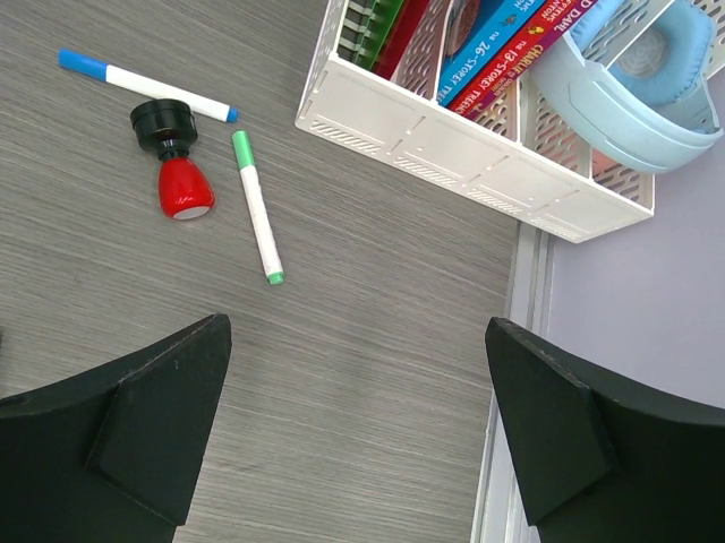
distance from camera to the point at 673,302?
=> roughly 14.6 inches
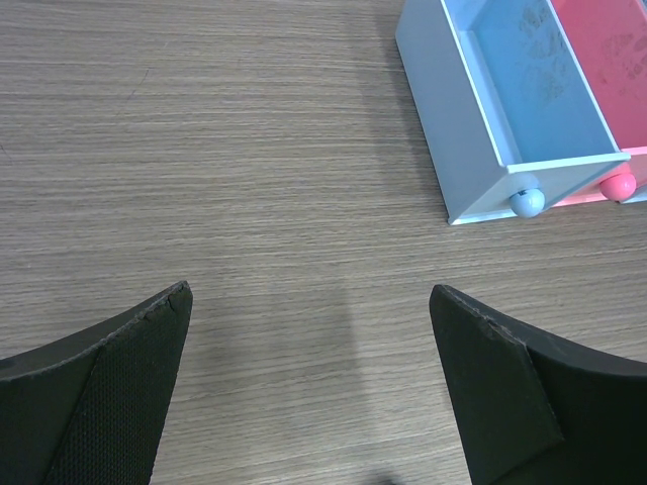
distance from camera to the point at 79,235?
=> roughly 8.8 inches
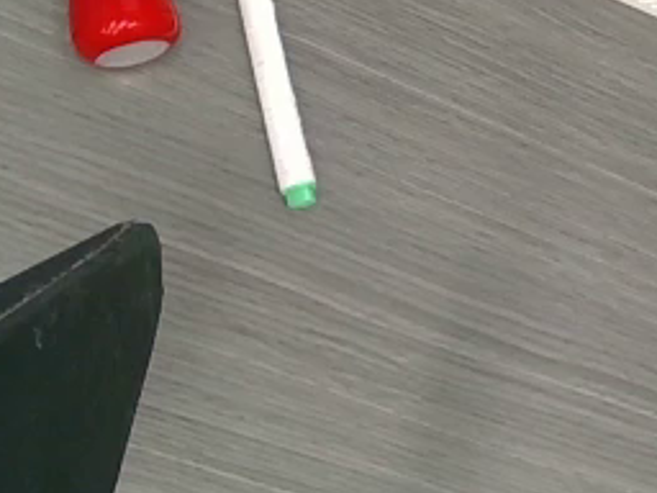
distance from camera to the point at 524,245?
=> roughly 15.3 inches
